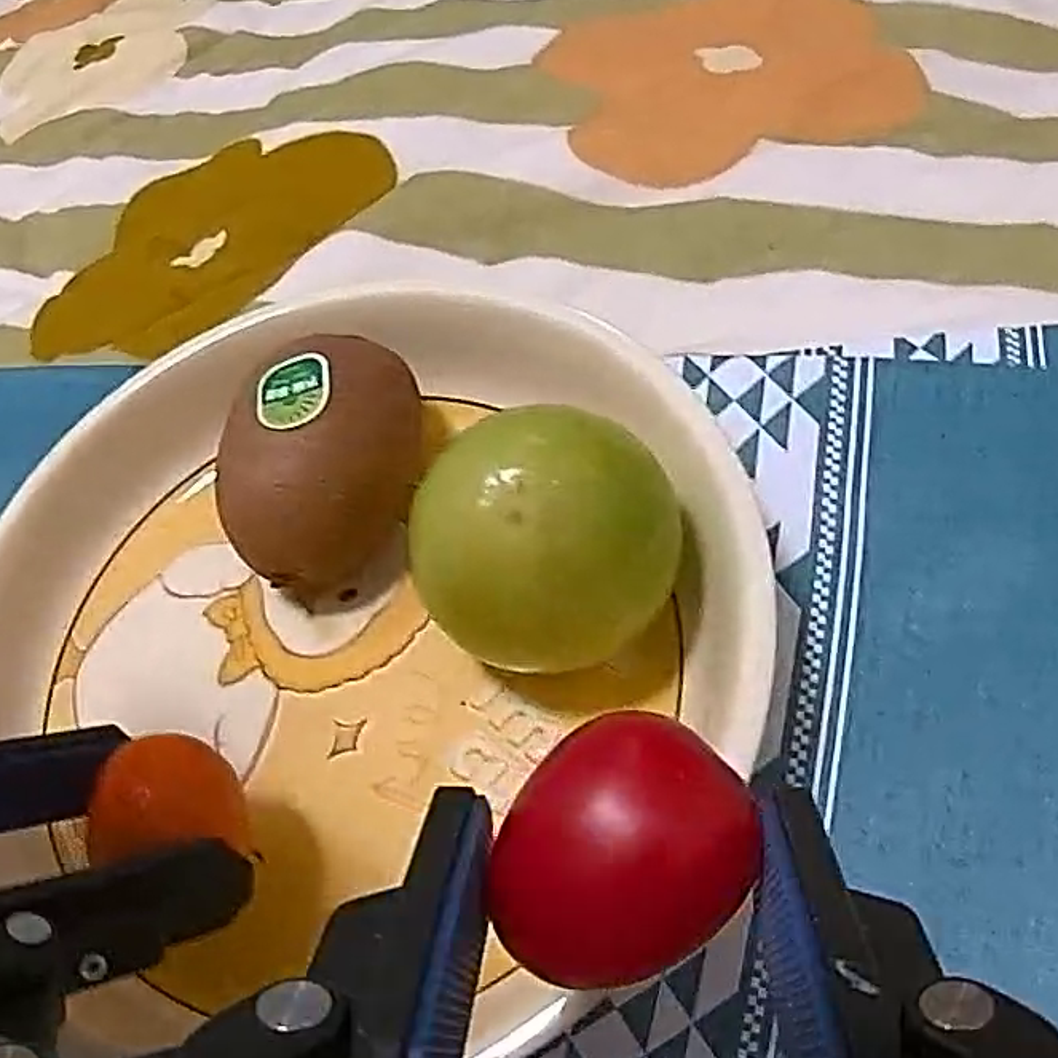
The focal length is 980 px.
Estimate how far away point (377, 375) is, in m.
0.221
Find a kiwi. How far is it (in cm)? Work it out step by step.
Position in the image: (319, 476)
Edge pixels: (270, 581), (367, 339)
Size in pixels = sqrt((367 - 270)**2 + (581 - 339)**2) = 261 px
Physical size ~ 6.1 cm
Distance = focal length * physical size / size in pixels = 980 * 6.1 / 261 = 22.9 cm
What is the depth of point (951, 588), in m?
0.206
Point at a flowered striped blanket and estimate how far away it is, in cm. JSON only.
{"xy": [774, 125], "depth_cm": 60.6}
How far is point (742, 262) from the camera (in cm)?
54.9
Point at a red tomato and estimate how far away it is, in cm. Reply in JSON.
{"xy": [623, 870], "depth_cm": 10.5}
